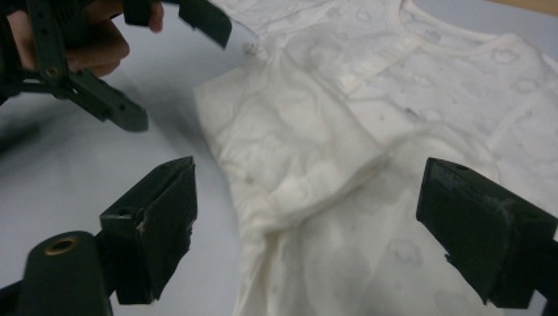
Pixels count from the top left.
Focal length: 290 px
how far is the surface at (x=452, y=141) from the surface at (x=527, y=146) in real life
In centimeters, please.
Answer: 4.3 centimeters
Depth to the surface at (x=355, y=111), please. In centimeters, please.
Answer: 18.1 centimeters
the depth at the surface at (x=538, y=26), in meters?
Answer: 0.243 meters
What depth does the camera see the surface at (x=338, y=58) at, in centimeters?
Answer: 27.1 centimeters
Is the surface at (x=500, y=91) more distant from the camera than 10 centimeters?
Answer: Yes
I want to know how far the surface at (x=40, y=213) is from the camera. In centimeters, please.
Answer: 24.1 centimeters
